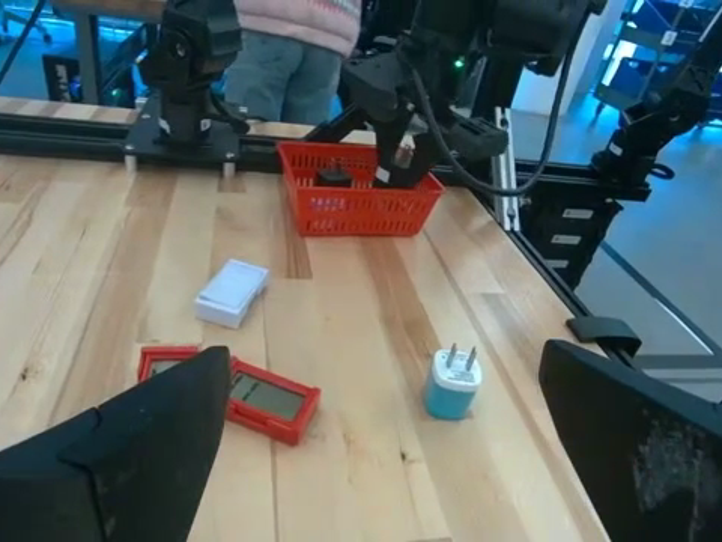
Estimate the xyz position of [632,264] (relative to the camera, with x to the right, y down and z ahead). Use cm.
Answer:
(128.7, -3.2, 233.7)

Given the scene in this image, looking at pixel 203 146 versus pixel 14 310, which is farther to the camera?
pixel 203 146

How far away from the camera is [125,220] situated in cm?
44.7

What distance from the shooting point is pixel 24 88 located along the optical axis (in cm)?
252.4

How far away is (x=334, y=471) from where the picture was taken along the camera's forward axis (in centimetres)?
27.0

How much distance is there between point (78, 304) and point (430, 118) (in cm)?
31.0

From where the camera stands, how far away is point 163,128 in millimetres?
549

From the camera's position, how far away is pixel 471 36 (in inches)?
16.33

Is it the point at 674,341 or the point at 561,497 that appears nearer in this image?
the point at 561,497

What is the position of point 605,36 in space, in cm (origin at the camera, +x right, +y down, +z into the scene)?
(209.7, -201.0, 422.7)

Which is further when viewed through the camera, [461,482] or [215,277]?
[215,277]

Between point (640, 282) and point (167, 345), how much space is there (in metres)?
2.34

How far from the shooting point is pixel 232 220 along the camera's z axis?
480mm

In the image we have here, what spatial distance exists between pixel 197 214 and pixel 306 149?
137 mm

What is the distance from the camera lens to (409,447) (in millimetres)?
292

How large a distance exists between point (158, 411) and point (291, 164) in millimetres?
478

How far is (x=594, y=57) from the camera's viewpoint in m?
4.20
